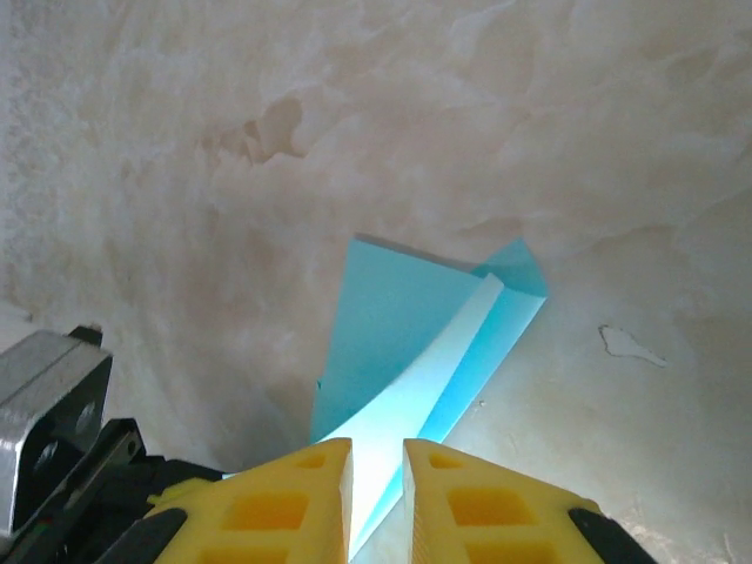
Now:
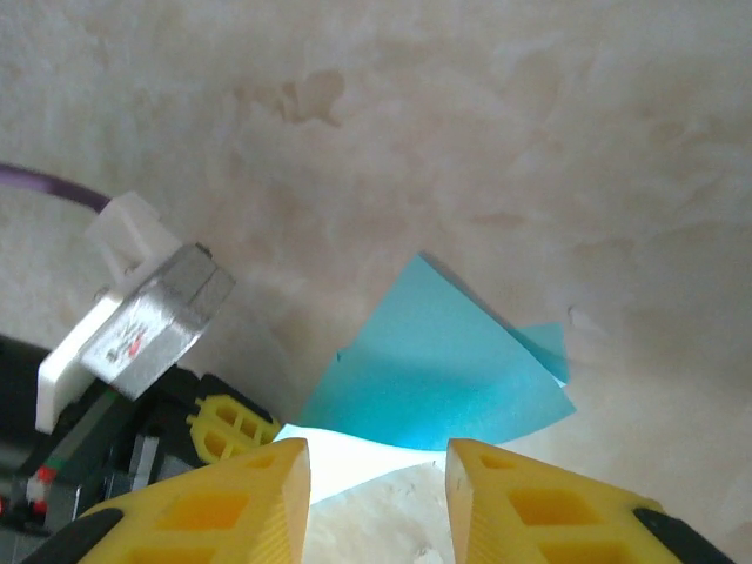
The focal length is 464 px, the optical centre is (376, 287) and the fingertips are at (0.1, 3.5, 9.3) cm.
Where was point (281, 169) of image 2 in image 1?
[254, 215]
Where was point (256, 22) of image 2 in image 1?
[213, 66]
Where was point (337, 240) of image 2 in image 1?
[318, 283]
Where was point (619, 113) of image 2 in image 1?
[618, 60]
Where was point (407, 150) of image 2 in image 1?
[375, 166]
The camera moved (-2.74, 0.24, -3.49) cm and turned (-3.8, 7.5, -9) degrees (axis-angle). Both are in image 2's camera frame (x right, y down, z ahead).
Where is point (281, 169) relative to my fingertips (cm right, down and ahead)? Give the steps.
Match in image 1: (254, 215)
Lens distortion: small
With the camera's turn undone = (254, 215) rotated by (3.8, -7.5, 9) degrees = (201, 155)
Shift in x = 201 - 281 = -80 px
Pixels from centre = 201 - 376 = -175 px
Depth = (focal length × move right - pixels from centre × move ahead) / shift = (464 × (-2.74) - (-175) × (-3.49)) / (-80) = (-1271.36 - 610.75) / (-80) = -1882.11 / (-80) = 23.5 cm
Right of the camera = (x - centre x) × depth / focal length = (281 - 376) × 23.5 / 464 = -4.8 cm
Down from the camera = (y - centre y) × depth / focal length = (169 - 287) × 23.5 / 464 = -6.0 cm
From the fingertips = (right, down, depth) - fingertips = (-4.8, -6.0, 23.5) - (0.1, 3.5, 9.3) = (-4.9, -9.5, 14.2) cm
If I closed now, would that point be between the fingertips? no
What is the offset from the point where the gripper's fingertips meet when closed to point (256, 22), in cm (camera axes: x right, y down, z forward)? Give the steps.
Match in image 1: (213, 66)
Lens distortion: small
With the camera's turn undone = (213, 66) rotated by (3.8, -7.5, 9) degrees = (177, -16)
Shift in x = 177 - 256 = -79 px
Pixels from centre = 177 - 376 = -199 px
Depth = (focal length × move right - pixels from centre × move ahead) / shift = (464 × (-2.74) - (-199) × (-3.49)) / (-79) = (-1271.36 - 694.51) / (-79) = -1965.87 / (-79) = 24.9 cm
Right of the camera ≈ -6.5 cm
Down from the camera ≈ -14.4 cm
From the fingertips = (right, down, depth) - fingertips = (-6.5, -14.4, 24.9) - (0.1, 3.5, 9.3) = (-6.6, -17.9, 15.6) cm
If I closed now, would that point be between the fingertips? no
